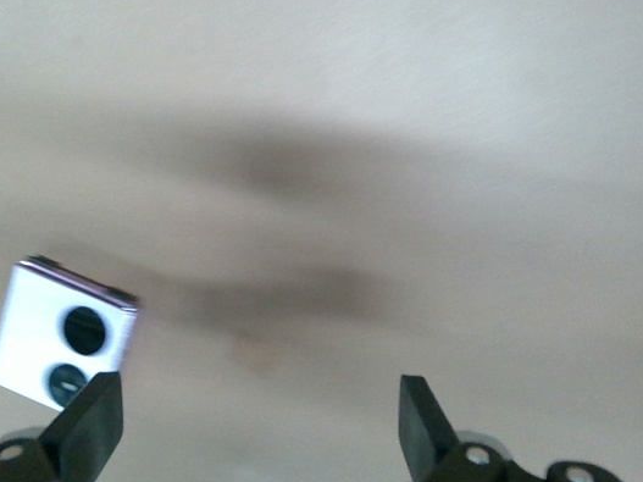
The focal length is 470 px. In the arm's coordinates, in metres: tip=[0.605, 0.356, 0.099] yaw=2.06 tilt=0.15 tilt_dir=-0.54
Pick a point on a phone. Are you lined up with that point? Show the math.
Phone: at (66, 323)
Spot straight below the gripper: (299, 281)
Gap right in the image ≈ -0.137 m
Gap up in the image ≈ -0.026 m
Image right, in the arm's axes = (cos(yaw), sin(yaw)) = (cos(2.06), sin(2.06)) = (-0.470, 0.883)
Image up, in the arm's axes = (-sin(yaw), cos(yaw)) = (-0.883, -0.470)
Move = gap right × image right + gap up × image up = -0.137 × (-0.470, 0.883) + (-0.026) × (-0.883, -0.470) = (0.087, -0.109) m
Target = tip + move = (0.605, 0.356) + (0.087, -0.109) = (0.692, 0.247) m
Distance to move = √(0.087² + (-0.109)²) = 0.139 m
Lined up (within 0.02 m)? 0.139 ≥ 0.02, so no
